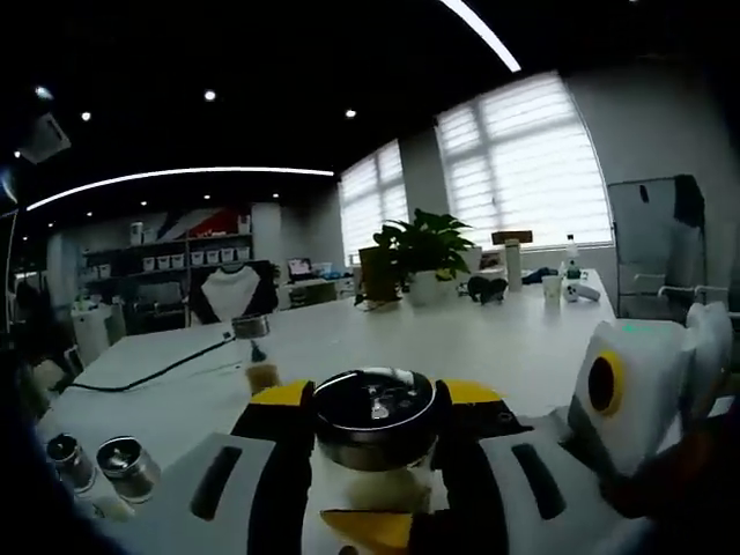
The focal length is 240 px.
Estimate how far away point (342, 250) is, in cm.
455.6
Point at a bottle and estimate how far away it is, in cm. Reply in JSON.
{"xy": [571, 251], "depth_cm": 77.4}
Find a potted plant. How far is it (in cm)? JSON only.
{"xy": [424, 248], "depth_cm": 88.0}
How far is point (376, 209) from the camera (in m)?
3.673
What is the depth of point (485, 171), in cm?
220.3
